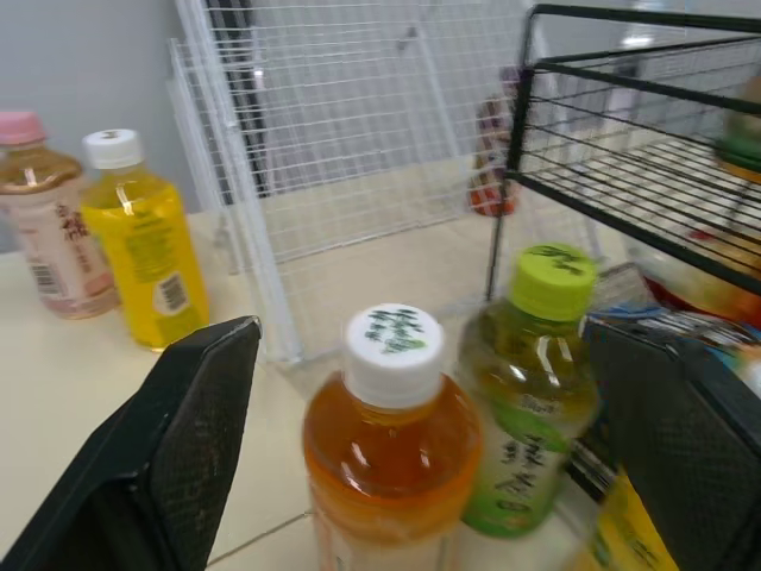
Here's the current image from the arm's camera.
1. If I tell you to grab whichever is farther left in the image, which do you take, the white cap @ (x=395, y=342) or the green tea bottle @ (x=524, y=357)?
The white cap
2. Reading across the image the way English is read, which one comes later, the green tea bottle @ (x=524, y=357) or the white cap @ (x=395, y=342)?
The green tea bottle
